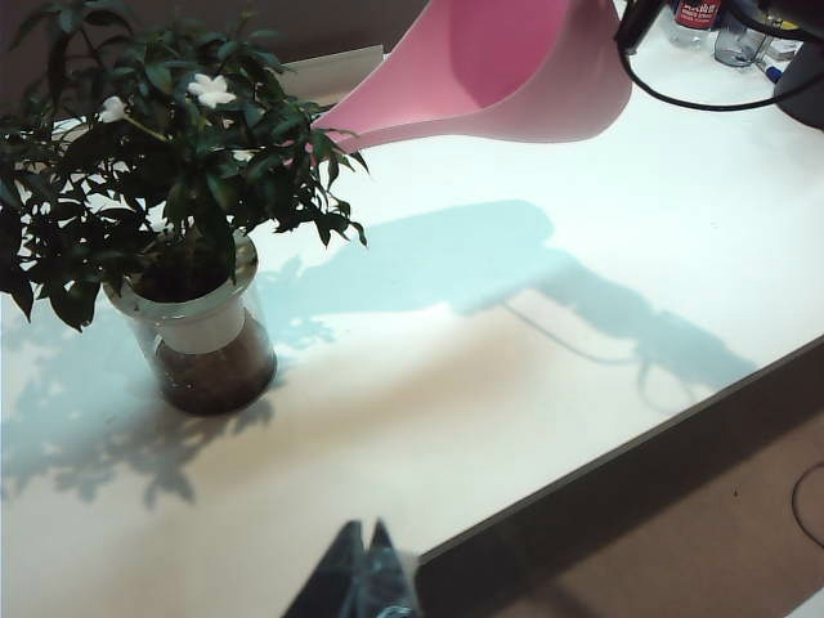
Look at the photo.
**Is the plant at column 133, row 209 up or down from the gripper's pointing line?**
Down.

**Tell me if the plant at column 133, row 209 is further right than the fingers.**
No.

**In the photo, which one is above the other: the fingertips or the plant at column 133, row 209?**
The plant at column 133, row 209.

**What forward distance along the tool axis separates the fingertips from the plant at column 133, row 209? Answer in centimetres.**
25.9 centimetres.

